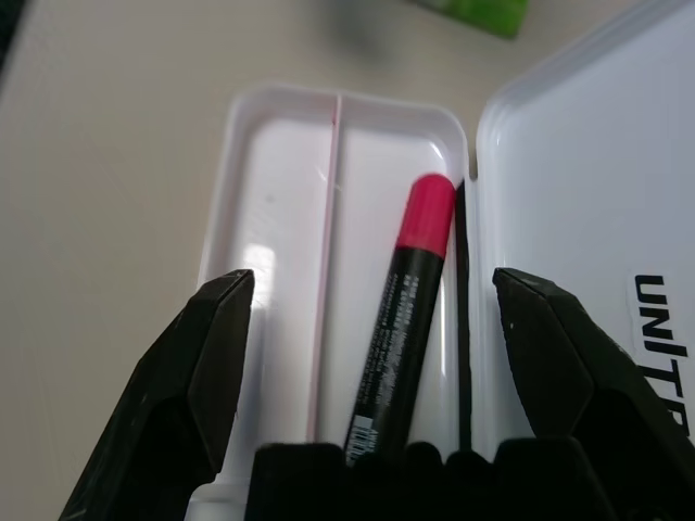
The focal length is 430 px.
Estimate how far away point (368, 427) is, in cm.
12.5
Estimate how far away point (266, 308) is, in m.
0.145
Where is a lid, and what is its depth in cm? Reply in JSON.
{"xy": [586, 216], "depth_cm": 12.7}
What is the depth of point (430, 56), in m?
0.189
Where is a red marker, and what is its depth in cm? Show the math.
Location: (408, 315)
Endpoints: (378, 315), (429, 328)
Span in the image = sqrt((429 - 378)^2 + (328 - 315)^2) = 53 px
True span: about 1.7 cm
Distance = focal length * true span / span in the image = 430 * 1.7 / 53 = 13.8 cm
